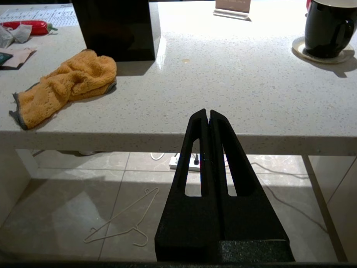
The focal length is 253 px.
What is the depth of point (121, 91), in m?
0.40
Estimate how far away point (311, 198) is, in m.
1.14
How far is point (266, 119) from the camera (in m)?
0.35
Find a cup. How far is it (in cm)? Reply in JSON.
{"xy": [332, 22], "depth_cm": 42.2}
